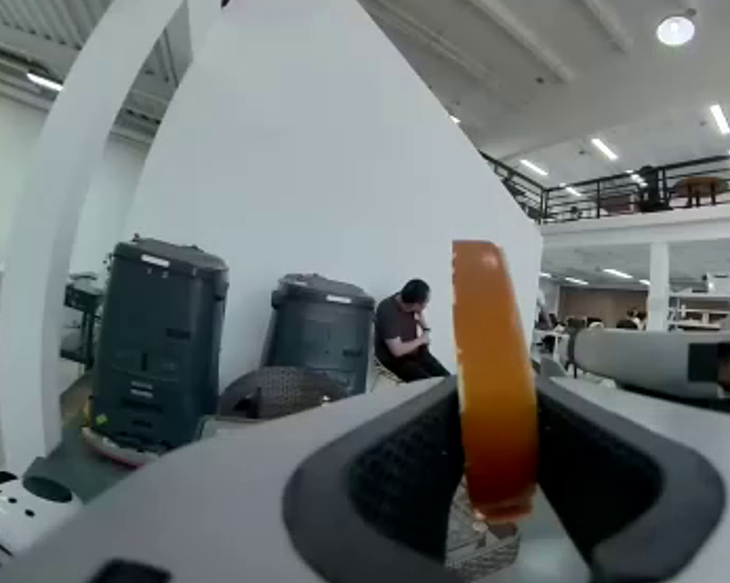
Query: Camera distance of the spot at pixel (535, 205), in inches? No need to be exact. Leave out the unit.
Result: 235
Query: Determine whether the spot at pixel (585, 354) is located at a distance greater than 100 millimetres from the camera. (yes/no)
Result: Yes.
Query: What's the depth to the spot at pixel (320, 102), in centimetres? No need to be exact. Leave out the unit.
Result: 247
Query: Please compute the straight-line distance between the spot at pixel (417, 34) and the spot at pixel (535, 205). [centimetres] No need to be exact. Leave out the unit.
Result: 456
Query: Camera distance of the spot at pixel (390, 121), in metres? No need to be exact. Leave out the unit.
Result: 2.70
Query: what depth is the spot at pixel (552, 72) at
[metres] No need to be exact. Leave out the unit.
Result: 5.06
